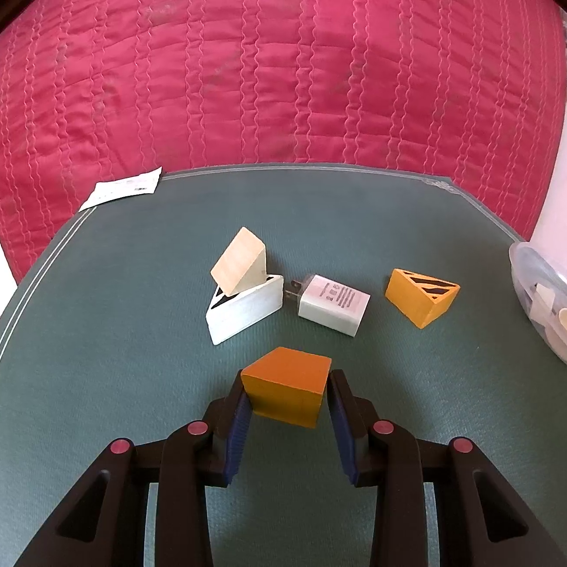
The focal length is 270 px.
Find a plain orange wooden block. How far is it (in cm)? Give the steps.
Location: (286, 390)
Opposite edges: (240, 374), (323, 394)
Span in the image = sqrt((323 - 240)^2 + (394 - 374)^2) = 85 px
Real span ≈ 3.2 cm
Distance = focal length * real span / span in the image = 270 * 3.2 / 85 = 10.2 cm
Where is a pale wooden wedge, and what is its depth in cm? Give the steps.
Location: (239, 261)
Opposite edges: (225, 293), (262, 241)
Span in the image = sqrt((262 - 225)^2 + (293 - 241)^2) = 64 px
Real span ≈ 3.9 cm
Distance = focal length * real span / span in the image = 270 * 3.9 / 64 = 16.5 cm
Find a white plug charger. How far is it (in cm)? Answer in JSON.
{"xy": [332, 302], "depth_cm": 17.3}
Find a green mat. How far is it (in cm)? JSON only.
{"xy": [116, 349], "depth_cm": 16.2}
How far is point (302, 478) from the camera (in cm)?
11.6
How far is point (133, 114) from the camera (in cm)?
33.9
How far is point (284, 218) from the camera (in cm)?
29.8
